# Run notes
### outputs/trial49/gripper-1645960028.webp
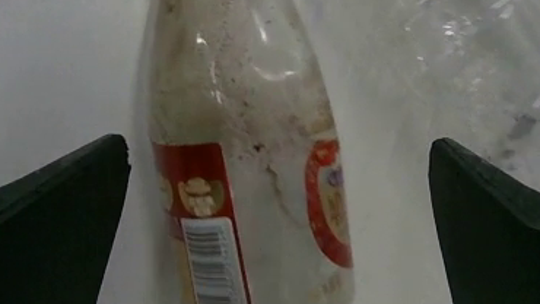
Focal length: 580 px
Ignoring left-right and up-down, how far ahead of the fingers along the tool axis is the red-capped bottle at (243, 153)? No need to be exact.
8 mm
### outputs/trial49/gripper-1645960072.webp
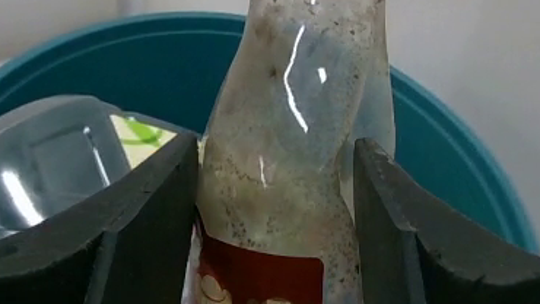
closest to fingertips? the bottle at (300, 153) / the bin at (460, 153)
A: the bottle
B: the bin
A: the bottle
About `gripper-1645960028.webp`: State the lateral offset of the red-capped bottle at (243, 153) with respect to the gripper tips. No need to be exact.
left by 10 mm
